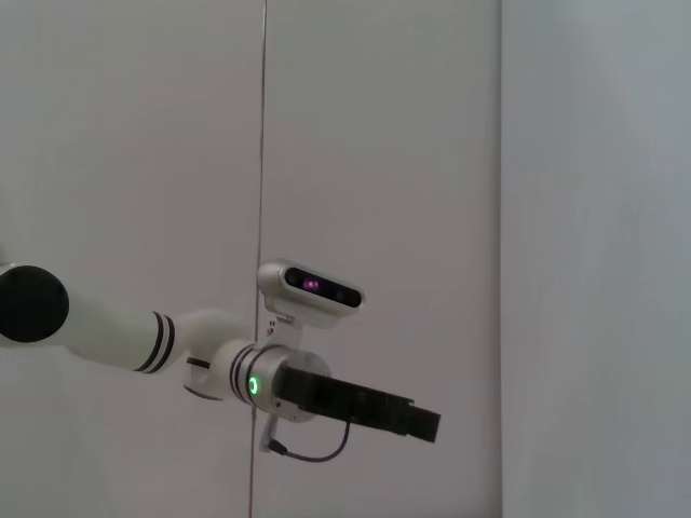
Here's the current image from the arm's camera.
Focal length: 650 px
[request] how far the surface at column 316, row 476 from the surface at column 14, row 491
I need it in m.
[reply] 0.383 m
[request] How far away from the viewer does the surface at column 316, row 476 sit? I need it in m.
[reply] 0.923 m
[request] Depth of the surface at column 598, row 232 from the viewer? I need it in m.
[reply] 0.794 m
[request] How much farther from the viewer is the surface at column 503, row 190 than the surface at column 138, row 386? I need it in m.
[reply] 0.138 m
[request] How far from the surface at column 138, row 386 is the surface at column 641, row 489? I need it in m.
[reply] 0.615 m
